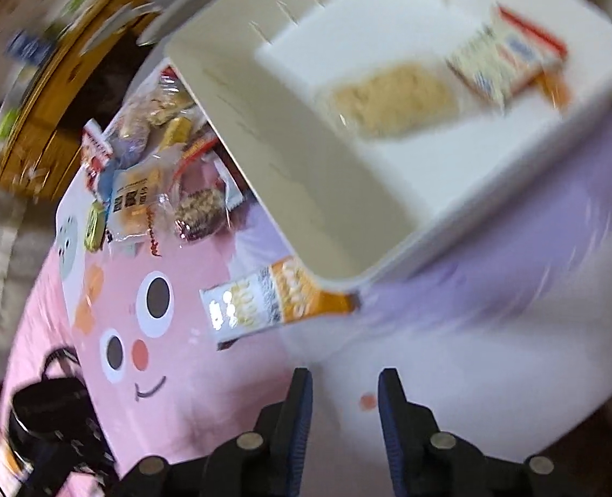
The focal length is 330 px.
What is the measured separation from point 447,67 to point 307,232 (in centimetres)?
18.7

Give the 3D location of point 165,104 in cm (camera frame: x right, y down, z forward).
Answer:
(-17.0, -17.4, 34.3)

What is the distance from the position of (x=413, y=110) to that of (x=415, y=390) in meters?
0.191

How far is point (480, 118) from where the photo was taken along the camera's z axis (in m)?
0.211

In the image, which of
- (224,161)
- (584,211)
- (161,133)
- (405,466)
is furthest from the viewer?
(161,133)

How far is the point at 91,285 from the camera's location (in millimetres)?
395

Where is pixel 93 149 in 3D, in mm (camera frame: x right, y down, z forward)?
(-278, -136, 352)

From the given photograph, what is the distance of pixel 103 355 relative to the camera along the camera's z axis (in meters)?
0.356

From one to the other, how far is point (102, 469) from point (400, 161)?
0.788m

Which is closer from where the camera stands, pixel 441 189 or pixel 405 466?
pixel 405 466

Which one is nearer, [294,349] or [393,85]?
[393,85]

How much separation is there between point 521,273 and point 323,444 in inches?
7.40

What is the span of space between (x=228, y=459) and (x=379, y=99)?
22.9cm

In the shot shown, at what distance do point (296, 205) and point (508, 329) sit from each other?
0.162 metres

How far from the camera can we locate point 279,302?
0.752 feet

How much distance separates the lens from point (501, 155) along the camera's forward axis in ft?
0.656

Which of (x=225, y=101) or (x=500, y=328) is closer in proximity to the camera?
(x=500, y=328)

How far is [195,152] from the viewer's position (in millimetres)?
268

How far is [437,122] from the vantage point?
22.5 centimetres

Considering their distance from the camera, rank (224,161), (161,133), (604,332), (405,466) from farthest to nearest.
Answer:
1. (161,133)
2. (224,161)
3. (604,332)
4. (405,466)

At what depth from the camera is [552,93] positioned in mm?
174

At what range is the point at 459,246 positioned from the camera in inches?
7.96

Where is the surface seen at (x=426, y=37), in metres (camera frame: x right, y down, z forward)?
(0.102, -0.199, 0.244)
